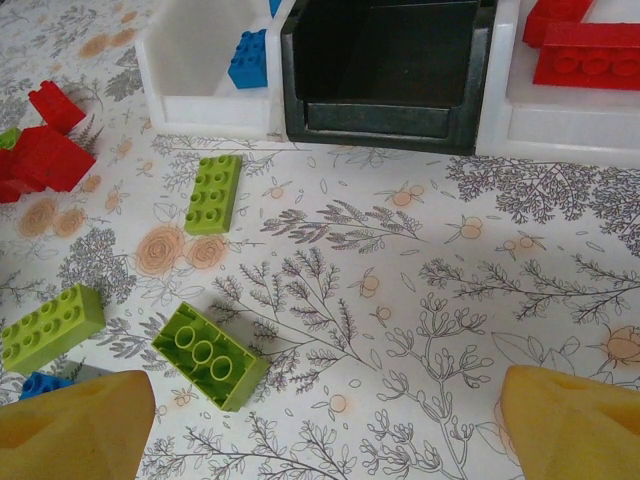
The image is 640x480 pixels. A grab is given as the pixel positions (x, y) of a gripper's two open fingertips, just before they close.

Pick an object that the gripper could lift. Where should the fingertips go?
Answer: [[184, 199], [247, 192]]

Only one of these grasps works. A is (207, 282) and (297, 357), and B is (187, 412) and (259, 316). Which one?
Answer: B

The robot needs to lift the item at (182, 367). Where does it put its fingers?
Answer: [[188, 397], [243, 318]]

